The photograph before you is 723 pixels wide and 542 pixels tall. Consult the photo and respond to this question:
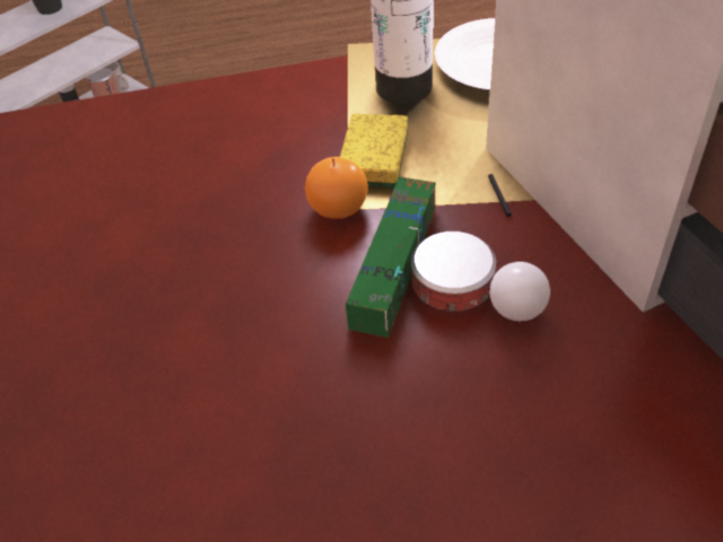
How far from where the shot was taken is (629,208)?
728 millimetres

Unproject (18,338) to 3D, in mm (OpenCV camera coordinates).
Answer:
(-347, 68, 794)

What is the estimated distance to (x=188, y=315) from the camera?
0.801m

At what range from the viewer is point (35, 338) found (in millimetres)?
793

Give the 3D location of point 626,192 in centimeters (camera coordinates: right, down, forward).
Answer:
(24.4, -7.2, 72.4)

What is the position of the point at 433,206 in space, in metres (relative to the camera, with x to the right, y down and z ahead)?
(0.080, -0.072, 0.870)

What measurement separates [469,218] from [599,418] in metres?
0.276

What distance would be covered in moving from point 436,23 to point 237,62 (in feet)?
2.164

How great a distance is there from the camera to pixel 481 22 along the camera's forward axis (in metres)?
1.116

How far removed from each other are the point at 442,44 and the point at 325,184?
0.361 m

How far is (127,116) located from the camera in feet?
3.425

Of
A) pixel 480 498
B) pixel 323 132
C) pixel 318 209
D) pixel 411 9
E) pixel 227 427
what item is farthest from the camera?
pixel 323 132

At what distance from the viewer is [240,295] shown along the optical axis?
2.675 ft

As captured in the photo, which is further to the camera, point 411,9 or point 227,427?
point 411,9

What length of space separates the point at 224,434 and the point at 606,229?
41.7 cm

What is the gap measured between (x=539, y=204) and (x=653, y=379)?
0.817 ft

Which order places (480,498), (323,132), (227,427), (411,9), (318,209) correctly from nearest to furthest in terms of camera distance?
1. (480,498)
2. (227,427)
3. (318,209)
4. (411,9)
5. (323,132)

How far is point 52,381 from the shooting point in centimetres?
75.5

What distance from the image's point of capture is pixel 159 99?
106.6 cm

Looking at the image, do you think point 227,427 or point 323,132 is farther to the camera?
point 323,132

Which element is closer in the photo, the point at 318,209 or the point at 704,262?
the point at 704,262

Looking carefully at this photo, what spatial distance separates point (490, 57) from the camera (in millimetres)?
1081

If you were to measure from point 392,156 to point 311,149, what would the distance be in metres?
0.116
